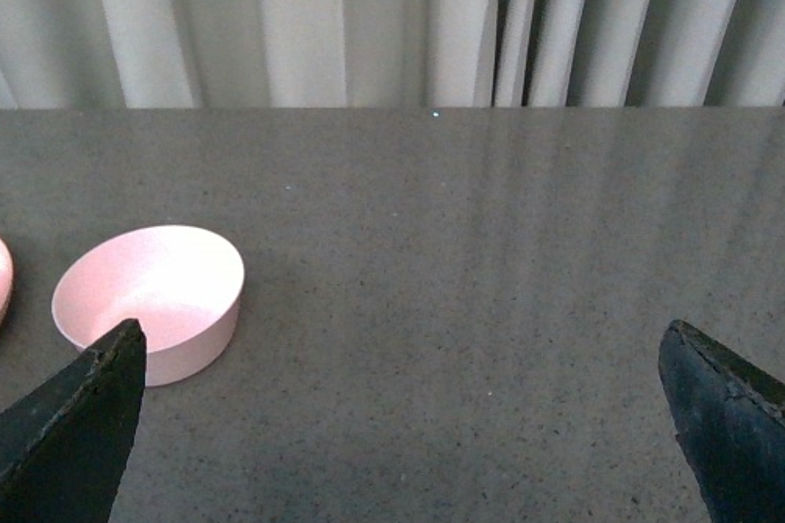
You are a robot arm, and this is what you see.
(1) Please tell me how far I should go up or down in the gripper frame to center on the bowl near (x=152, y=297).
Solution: Go 21 centimeters down.
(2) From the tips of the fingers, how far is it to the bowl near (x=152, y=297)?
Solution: About 38 centimeters from the bowl near (x=152, y=297).
